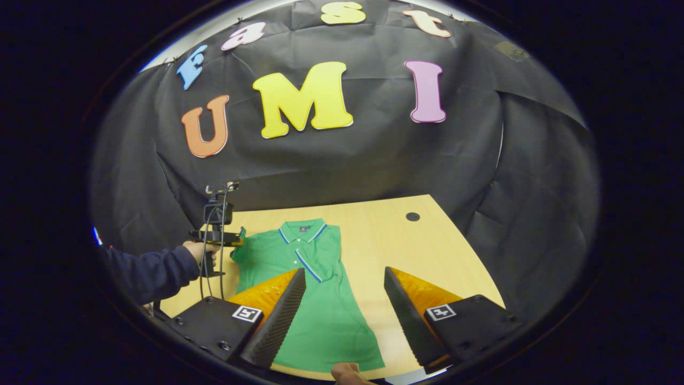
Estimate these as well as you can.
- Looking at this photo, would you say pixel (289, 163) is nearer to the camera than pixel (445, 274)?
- No.
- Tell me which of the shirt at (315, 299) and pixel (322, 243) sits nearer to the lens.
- The shirt at (315, 299), it seems.
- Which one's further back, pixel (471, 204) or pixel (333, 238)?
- Pixel (471, 204) is further.
